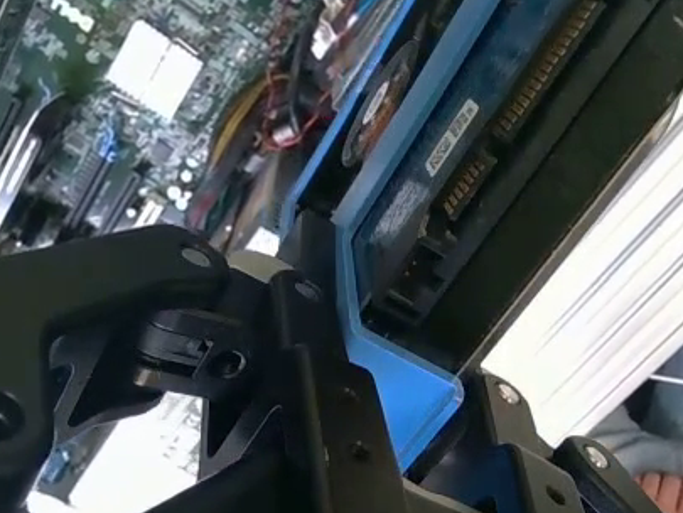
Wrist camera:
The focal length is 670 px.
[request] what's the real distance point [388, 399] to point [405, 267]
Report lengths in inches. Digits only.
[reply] 0.9
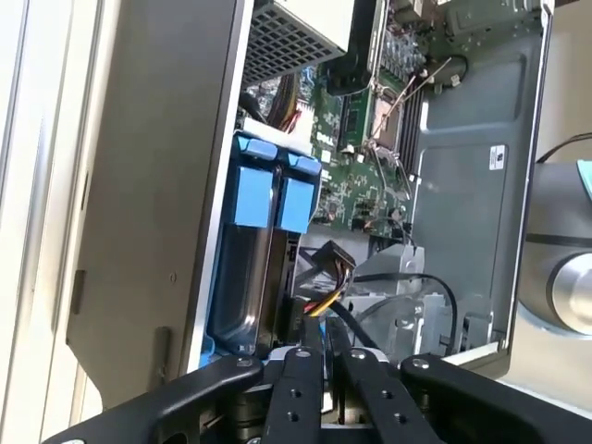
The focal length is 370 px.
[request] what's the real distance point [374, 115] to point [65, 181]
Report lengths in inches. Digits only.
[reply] 13.3
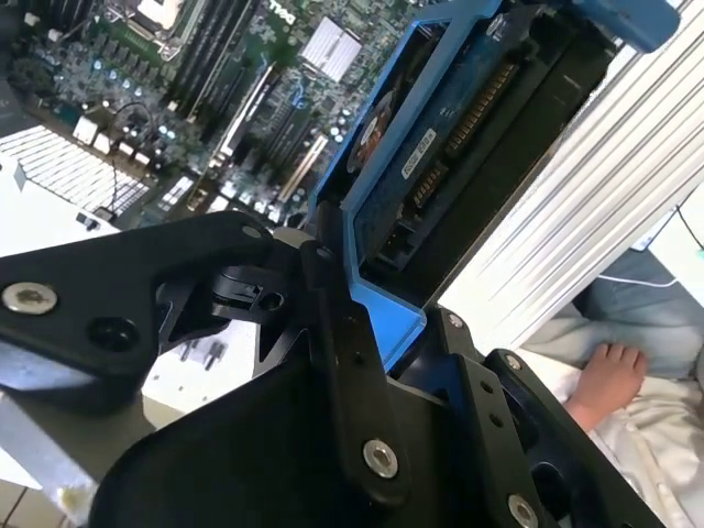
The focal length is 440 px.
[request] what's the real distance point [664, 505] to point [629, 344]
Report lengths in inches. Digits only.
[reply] 11.4
